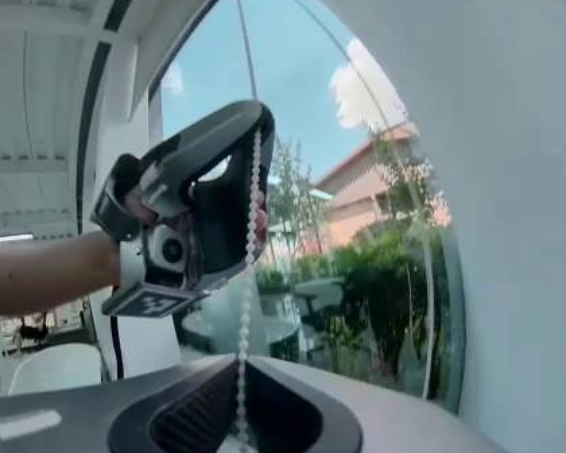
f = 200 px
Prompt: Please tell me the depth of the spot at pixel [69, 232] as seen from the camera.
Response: 314.3 cm

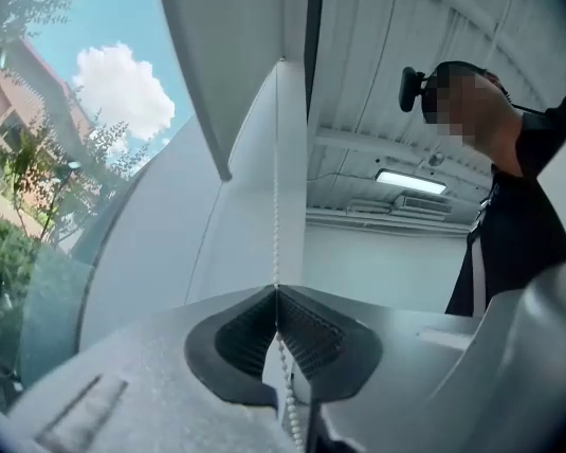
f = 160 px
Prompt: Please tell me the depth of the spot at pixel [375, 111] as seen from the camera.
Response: 129.2 cm

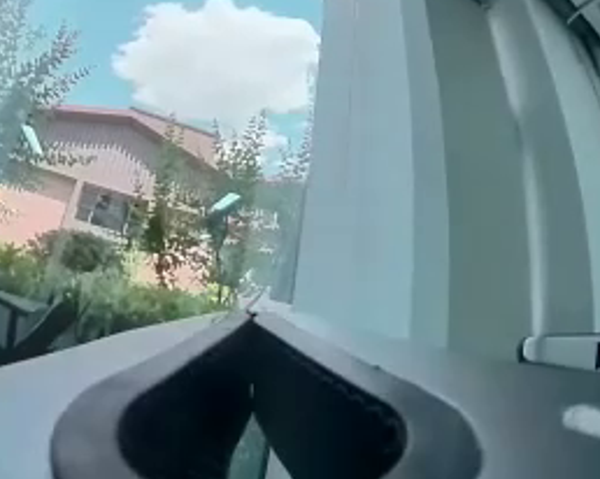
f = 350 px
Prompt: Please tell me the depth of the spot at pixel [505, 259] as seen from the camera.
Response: 106.5 cm

